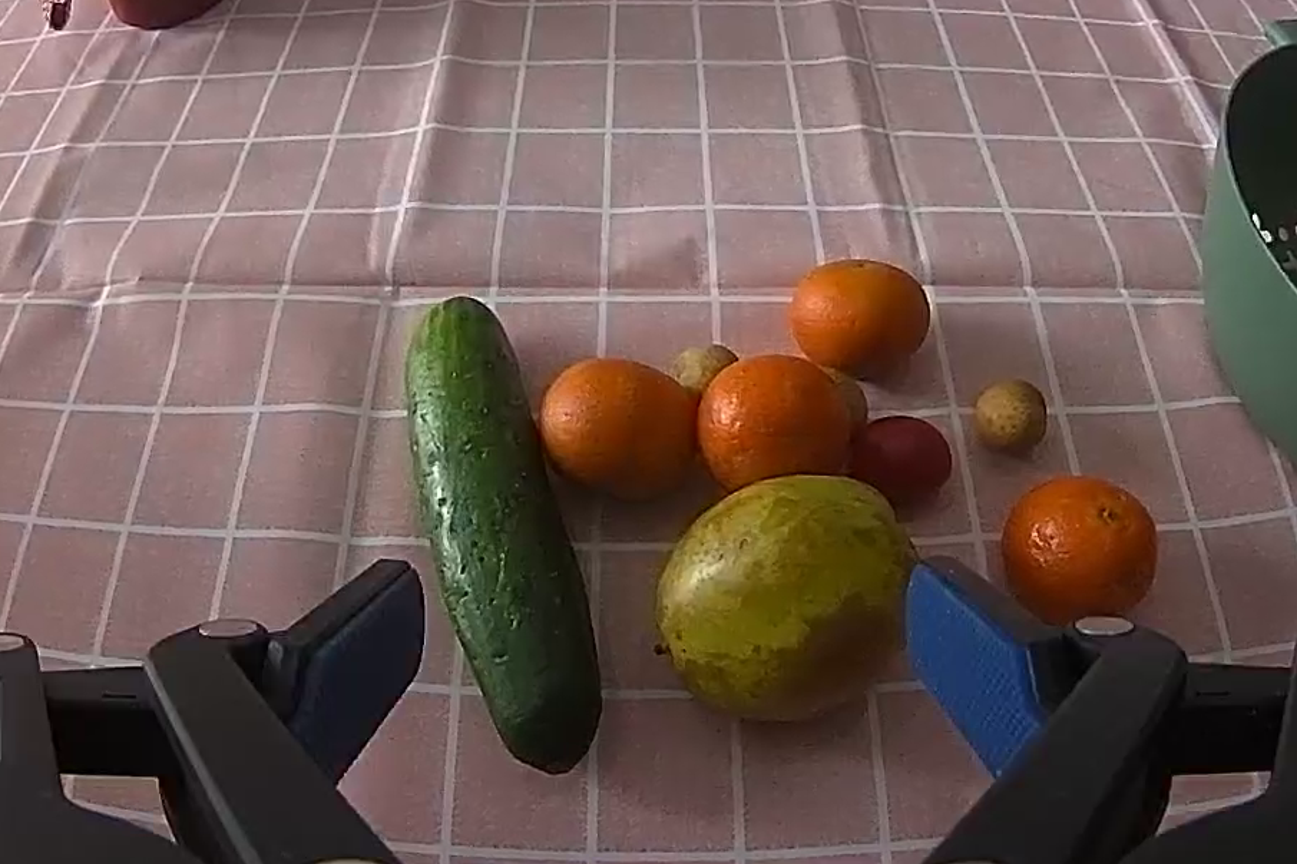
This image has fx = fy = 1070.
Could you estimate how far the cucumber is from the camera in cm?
about 26.7 cm

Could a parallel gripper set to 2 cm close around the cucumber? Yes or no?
no

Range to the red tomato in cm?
about 30.8 cm

